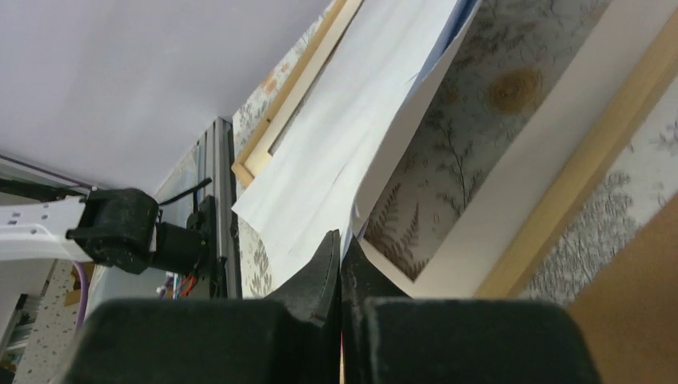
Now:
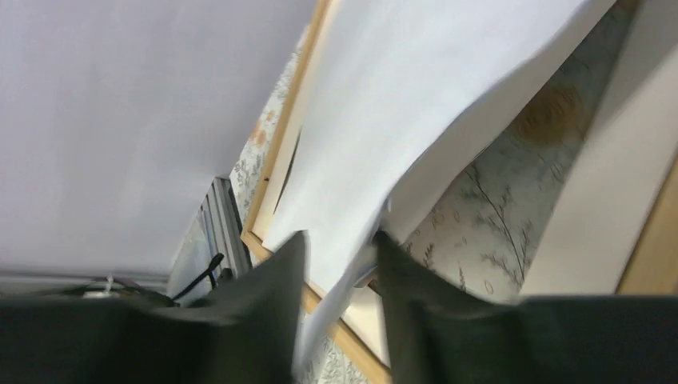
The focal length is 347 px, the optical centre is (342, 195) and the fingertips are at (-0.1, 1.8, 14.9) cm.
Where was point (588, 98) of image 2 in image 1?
[547, 80]
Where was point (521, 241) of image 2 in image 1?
[470, 184]
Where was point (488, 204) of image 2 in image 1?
[452, 155]
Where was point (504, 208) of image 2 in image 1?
[464, 159]
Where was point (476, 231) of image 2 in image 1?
[438, 175]
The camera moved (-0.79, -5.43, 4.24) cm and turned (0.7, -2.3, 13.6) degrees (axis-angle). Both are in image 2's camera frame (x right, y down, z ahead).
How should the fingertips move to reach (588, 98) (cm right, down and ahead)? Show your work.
Same point in image 1: (547, 80)
Lens distortion: small
Without the rotation = (547, 80) rotated by (-0.7, 2.3, -13.6) degrees = (532, 35)
Disparity in y = 35 − 98 = -63 px
Pixels from centre = 35 − 195 = -160 px
Depth = (focal length × move down − pixels from centre × move ahead) ÷ disparity = (347 × (-5.43) − (-160) × 4.24) ÷ (-63) = (-1884.21 − (-678.4)) ÷ (-63) = -1205.81 ÷ (-63) = 19.1 cm
Right of the camera ≈ 13.8 cm
Down from the camera ≈ -5.4 cm
Offset = (right, down, depth) − fingertips = (13.8, -5.4, 19.1) − (-0.1, 1.8, 14.9) = (13.9, -7.2, 4.2) cm
Between the fingers? no
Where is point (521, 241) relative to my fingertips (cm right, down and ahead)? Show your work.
Same point in image 1: (470, 184)
Lens distortion: small
Without the rotation = (470, 184) rotated by (-0.7, 2.3, -13.6) degrees = (480, 156)
Disparity in y = 156 − 241 = -85 px
Pixels from centre = 156 − 195 = -39 px
Depth = (focal length × move down − pixels from centre × move ahead) ÷ disparity = (347 × (-5.43) − (-39) × 4.24) ÷ (-85) = (-1884.21 − (-165.36)) ÷ (-85) = -1718.85 ÷ (-85) = 20.2 cm
Right of the camera = (x − centre x) × depth ÷ focal length = (521 − 342) × 20.2 ÷ 347 = 10.4 cm
Down from the camera = (y − centre y) × depth ÷ focal length = (241 − 195) × 20.2 ÷ 347 = 2.7 cm
Offset = (right, down, depth) − fingertips = (10.4, 2.7, 20.2) − (-0.1, 1.8, 14.9) = (10.5, 0.9, 5.3) cm
Between the fingers? no
